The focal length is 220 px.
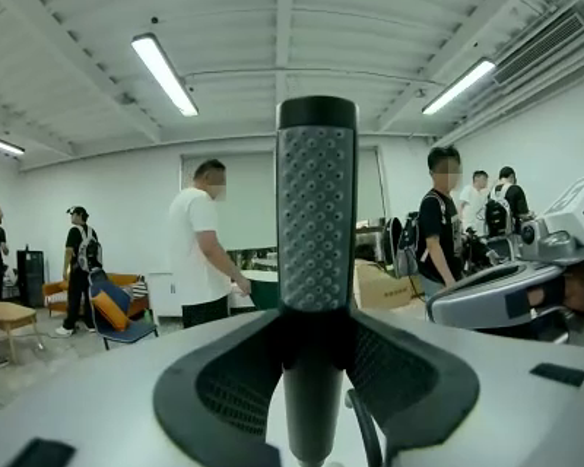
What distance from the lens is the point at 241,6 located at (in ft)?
3.651

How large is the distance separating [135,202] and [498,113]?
555.3cm

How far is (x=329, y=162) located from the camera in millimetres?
70

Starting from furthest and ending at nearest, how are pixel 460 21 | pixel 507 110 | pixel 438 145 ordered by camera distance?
1. pixel 438 145
2. pixel 507 110
3. pixel 460 21

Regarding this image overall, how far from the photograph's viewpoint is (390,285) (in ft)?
8.655

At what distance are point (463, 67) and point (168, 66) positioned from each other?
305.4 centimetres

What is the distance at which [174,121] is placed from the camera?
2.733 meters

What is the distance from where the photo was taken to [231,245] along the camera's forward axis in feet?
10.973

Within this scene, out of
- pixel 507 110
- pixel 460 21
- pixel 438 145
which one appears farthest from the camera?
pixel 438 145

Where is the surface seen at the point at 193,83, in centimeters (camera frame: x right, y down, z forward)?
(-111.9, -160.4, 199.4)

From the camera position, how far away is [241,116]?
9.292 feet

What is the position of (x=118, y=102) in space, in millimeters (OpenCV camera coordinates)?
(-1694, -1185, 1604)

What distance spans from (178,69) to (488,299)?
264.1 centimetres

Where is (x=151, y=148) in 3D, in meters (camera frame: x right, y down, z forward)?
(-2.300, -1.312, 3.088)

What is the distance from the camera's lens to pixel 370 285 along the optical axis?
8.354 ft

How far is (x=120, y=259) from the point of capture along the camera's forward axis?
3.036m

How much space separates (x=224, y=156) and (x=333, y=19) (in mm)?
2524

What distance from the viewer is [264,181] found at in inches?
132.49

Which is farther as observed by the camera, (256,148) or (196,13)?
(256,148)

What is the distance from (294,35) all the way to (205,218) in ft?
5.632

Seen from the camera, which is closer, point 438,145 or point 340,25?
point 340,25

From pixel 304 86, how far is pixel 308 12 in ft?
3.398

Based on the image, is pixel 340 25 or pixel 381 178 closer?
pixel 340 25
